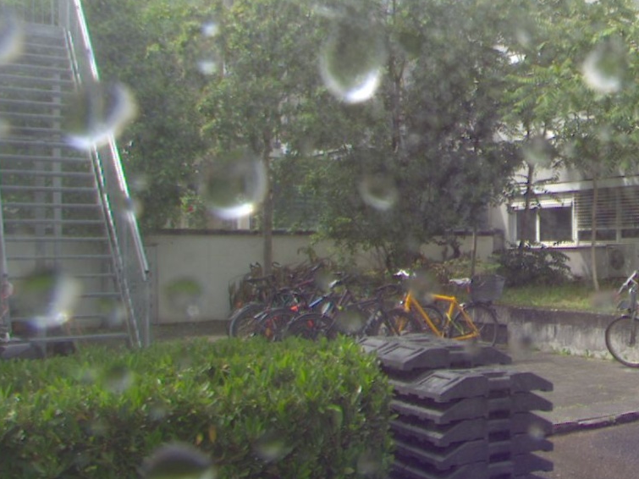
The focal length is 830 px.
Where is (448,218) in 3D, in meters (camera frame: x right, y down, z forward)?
(2.17, -0.33, 13.92)

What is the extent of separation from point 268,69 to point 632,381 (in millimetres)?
7319

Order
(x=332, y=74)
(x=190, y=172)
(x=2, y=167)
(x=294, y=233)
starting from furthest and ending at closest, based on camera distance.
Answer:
(x=190, y=172)
(x=294, y=233)
(x=332, y=74)
(x=2, y=167)

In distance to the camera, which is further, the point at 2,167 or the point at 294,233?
the point at 294,233

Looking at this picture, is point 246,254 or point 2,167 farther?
point 246,254

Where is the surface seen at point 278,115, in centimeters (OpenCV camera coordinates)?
(-53, -171, 1240)

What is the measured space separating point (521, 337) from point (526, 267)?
3.73 m

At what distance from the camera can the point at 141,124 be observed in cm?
1609

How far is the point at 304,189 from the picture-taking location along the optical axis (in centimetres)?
1518

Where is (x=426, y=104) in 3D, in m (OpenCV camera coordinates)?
(1.75, -2.10, 13.40)

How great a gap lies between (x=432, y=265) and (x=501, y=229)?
2789mm

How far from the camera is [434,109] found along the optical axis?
591 inches

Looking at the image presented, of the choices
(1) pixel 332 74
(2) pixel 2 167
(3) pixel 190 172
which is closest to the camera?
(2) pixel 2 167

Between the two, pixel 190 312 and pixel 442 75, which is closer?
pixel 442 75

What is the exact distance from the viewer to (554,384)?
27.8 feet

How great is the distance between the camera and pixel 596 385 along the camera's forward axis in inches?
331

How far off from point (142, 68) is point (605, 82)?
874cm

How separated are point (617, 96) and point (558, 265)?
346cm

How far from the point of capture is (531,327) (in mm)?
11193

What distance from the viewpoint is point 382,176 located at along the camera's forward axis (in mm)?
14302

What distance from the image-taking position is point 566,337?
34.8 feet

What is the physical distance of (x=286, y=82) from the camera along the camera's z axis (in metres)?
13.9

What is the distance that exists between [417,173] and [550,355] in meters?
4.31
